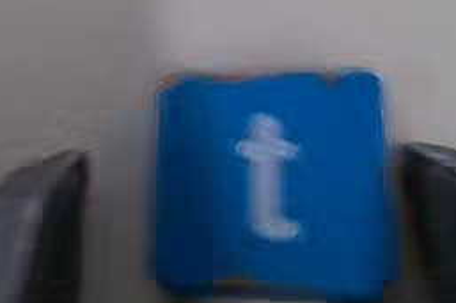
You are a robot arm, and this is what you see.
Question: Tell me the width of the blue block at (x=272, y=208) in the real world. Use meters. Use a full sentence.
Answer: To fit around the blue block at (x=272, y=208), the fingers should spread 0.032 m.

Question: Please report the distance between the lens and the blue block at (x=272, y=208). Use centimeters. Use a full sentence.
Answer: The blue block at (x=272, y=208) lies at roughly 9.2 cm from the camera.

